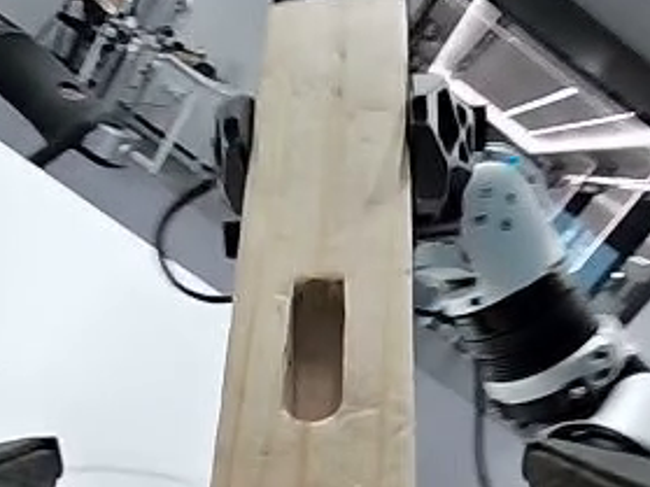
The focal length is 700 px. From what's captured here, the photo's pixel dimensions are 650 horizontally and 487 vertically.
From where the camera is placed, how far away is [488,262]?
0.342 m

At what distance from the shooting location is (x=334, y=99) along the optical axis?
0.643 ft

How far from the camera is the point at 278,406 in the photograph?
0.112 m

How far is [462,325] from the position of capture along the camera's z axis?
36.6 cm

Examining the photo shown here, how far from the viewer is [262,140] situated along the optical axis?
7.41 inches

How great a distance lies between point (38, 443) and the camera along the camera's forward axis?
9.5 centimetres

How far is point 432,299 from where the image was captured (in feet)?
1.182
